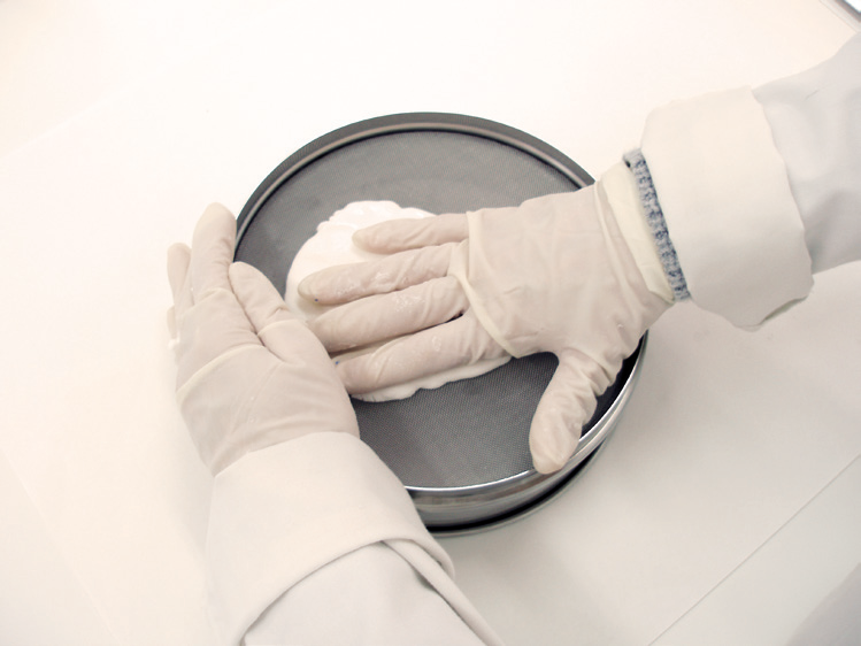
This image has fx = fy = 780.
Q1. Estimate, in the real 3D scene, the distance from the blue-grey knit cuff at column 658, row 223 to the white latex glove at column 496, row 304. Measure in cm. No need to be exact. Digits only.
A1. 8

Q2. please estimate depth for the spot at column 110, row 231
Measure in cm. No need to be exact. Digits only.
A2. 45

Q3. Any idea how far the sleeve hem at column 729, row 206 is from the sieve metal rim at column 525, row 481, in cm? No need to be exact. Digits only.
A3. 15

Q4. Compare the depth of the sleeve hem at column 729, row 206 and the white latex glove at column 496, row 304; which is closer to the camera?
A4. sleeve hem

Q5. I want to know how far the sieve metal rim is from the camera. Measure in cm. No need to be exact. Digits only.
A5. 36

